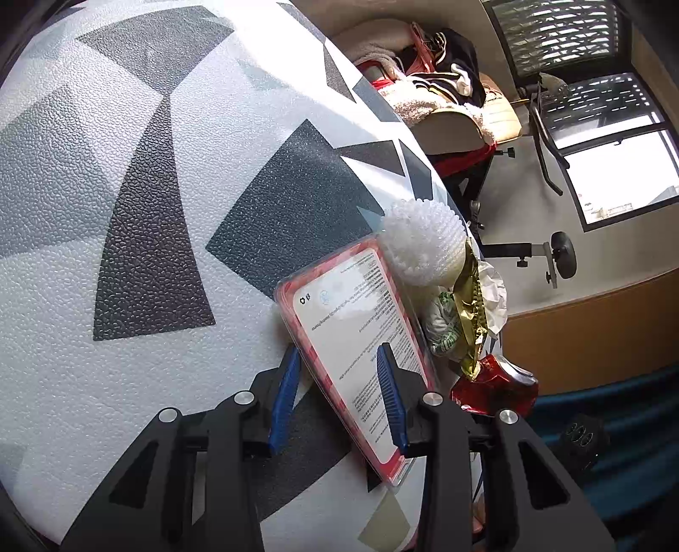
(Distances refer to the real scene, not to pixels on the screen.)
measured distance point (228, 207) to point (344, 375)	10.7 cm
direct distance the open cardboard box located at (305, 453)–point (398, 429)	Not in this picture
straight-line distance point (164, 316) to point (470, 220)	104.1 cm
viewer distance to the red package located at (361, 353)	15.0 cm
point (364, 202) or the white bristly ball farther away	Point (364, 202)
